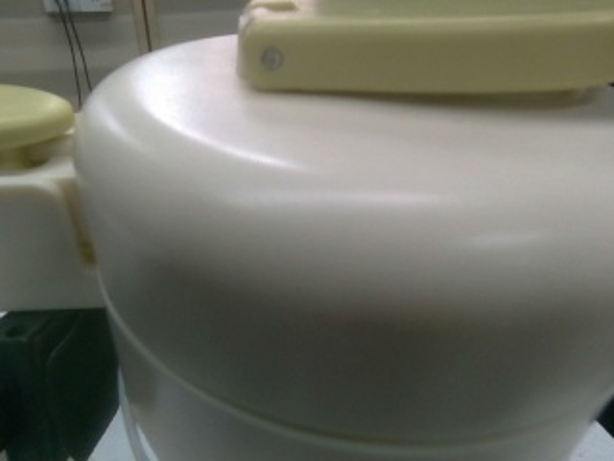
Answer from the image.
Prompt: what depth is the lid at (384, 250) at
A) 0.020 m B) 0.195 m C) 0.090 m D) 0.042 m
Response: D) 0.042 m

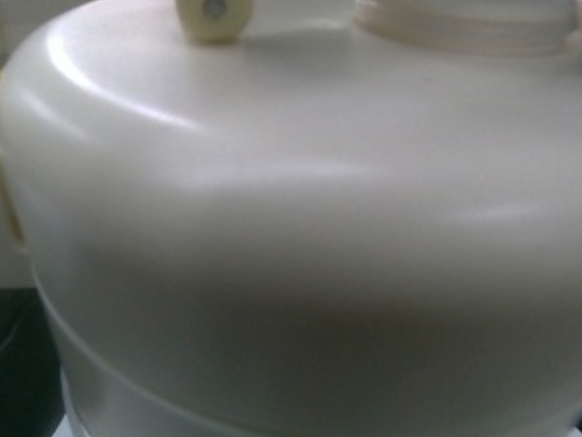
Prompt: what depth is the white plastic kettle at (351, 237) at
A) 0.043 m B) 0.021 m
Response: A) 0.043 m

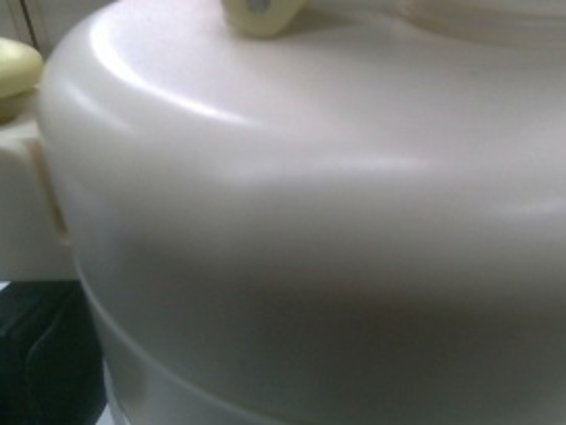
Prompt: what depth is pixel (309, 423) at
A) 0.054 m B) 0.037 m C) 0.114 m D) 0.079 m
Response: A) 0.054 m

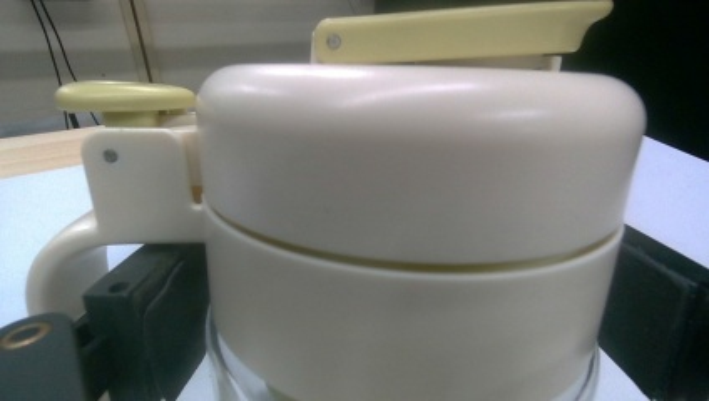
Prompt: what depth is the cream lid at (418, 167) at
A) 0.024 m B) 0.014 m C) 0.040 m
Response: C) 0.040 m

